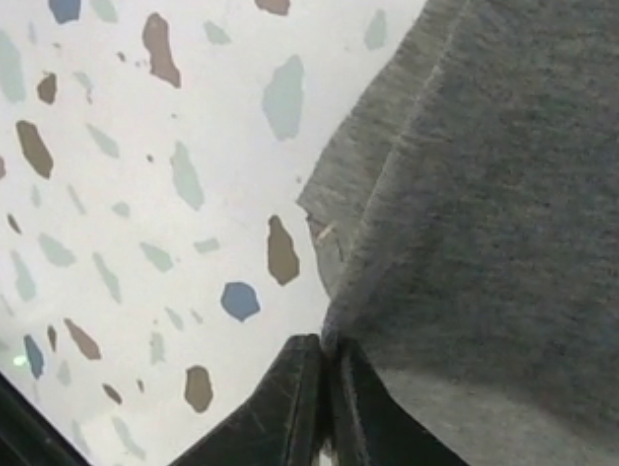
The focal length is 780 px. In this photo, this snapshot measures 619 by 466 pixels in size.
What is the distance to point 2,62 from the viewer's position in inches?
10.23

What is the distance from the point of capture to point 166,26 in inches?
8.05

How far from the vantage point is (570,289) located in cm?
14.7

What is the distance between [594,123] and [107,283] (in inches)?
7.06

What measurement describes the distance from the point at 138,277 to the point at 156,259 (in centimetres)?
1.4

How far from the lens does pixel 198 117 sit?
209mm

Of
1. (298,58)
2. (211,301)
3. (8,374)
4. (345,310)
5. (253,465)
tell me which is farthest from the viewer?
(8,374)

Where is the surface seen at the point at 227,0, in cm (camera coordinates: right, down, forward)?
(-1.9, -5.5, 18.8)

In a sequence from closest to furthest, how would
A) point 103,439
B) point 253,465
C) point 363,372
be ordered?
1. point 253,465
2. point 363,372
3. point 103,439

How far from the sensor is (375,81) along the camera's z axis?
16.8cm

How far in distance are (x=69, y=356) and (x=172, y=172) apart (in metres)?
0.114

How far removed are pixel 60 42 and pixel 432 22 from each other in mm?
129

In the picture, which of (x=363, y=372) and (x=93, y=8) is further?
(x=93, y=8)

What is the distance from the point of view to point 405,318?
16.0 cm

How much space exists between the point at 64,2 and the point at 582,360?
17.3 centimetres

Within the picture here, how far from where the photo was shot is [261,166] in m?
0.200

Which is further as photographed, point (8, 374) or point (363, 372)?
point (8, 374)

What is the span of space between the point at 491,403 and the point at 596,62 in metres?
0.074

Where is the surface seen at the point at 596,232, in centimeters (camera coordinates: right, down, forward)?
(5.3, 0.0, 14.2)

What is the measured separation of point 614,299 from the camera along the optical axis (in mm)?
144

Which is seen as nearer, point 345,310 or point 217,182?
point 345,310

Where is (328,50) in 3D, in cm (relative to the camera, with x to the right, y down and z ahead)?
(0.4, -4.0, 17.4)

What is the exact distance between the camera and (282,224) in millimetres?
202
